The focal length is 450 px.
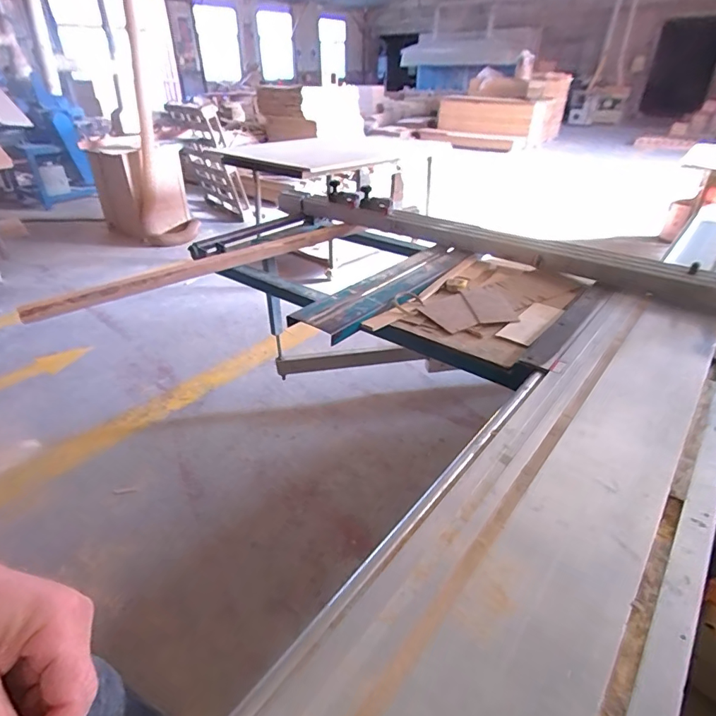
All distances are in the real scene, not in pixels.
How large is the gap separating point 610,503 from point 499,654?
0.271 metres

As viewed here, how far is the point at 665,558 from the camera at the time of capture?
55.0cm

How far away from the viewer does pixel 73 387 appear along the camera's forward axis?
215.1 cm

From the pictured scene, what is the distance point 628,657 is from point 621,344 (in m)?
0.696

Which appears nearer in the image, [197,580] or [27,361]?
[197,580]

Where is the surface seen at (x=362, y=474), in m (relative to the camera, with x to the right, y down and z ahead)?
(0.018, 0.465, 1.799)

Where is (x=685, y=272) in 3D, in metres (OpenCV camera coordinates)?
(0.824, -0.216, 1.135)

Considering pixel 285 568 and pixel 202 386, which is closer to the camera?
pixel 285 568

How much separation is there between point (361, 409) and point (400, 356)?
35.9cm

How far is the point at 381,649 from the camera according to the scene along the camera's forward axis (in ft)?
1.524

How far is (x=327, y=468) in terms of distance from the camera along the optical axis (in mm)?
1854

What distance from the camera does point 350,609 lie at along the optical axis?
50.7cm

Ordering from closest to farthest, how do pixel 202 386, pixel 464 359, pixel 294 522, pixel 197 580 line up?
pixel 464 359
pixel 197 580
pixel 294 522
pixel 202 386

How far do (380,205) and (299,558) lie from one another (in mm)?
1240

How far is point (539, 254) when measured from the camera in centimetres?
130.7

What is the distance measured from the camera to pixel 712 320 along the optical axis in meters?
1.095

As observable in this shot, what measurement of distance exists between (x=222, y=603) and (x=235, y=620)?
74 millimetres

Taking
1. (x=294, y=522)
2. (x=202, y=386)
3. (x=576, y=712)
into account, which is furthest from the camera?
(x=202, y=386)

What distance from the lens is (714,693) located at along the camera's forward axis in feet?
3.628

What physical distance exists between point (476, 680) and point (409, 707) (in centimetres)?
7.0

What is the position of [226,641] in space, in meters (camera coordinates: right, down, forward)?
(-0.371, 0.799, 1.274)

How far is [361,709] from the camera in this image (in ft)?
1.367

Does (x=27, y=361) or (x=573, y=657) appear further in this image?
(x=27, y=361)
